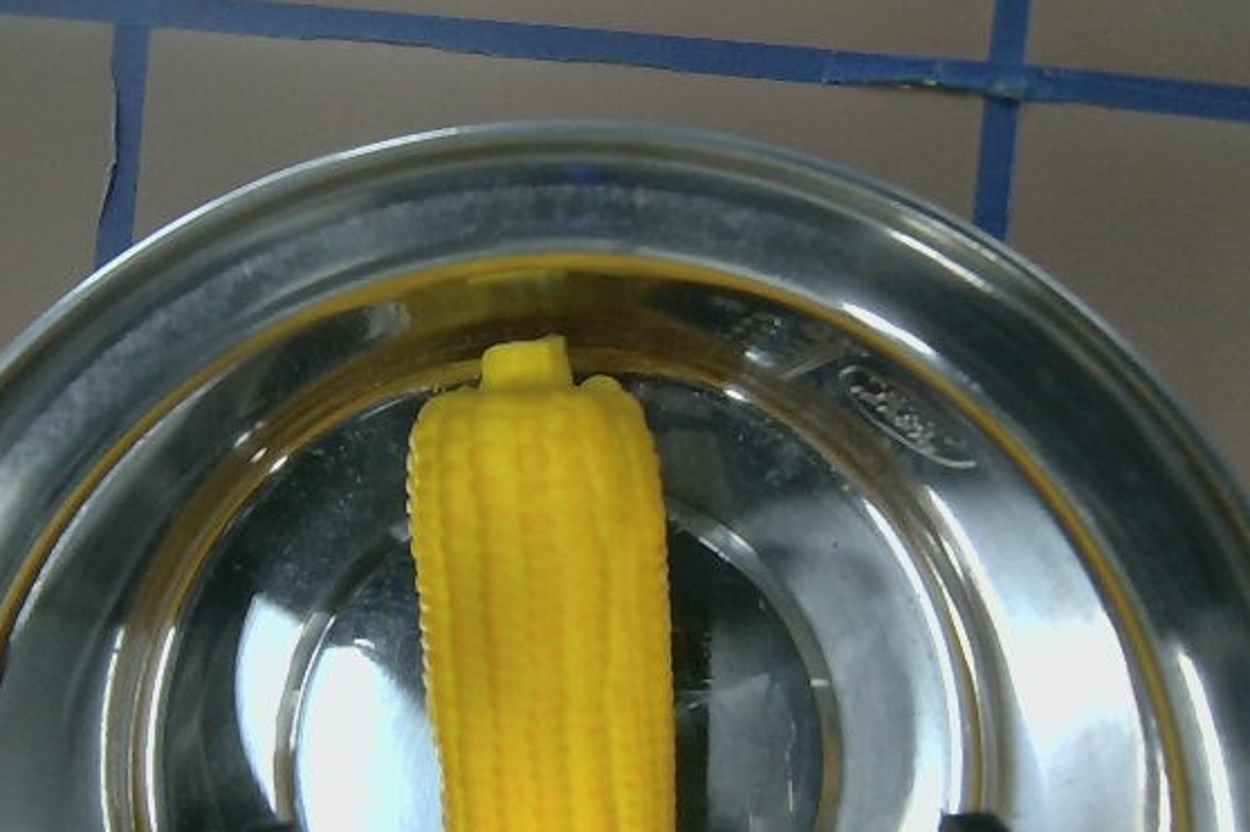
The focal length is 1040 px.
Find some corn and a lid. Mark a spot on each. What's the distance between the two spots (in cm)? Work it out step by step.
Corn: pixel (535, 485), depth ~ 18.9 cm
Lid: pixel (120, 642), depth ~ 21.0 cm
Difference across the image ~ 8.9 cm
Depth difference = 21.0 - 18.9 = 2.1 cm
Distance = sqrt(difference across the image**2 + depth difference**2) = sqrt(8.9**2 + 2.1**2) = 9.1 cm
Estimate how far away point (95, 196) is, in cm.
29.0
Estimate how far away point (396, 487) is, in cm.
24.1
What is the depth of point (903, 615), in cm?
23.0
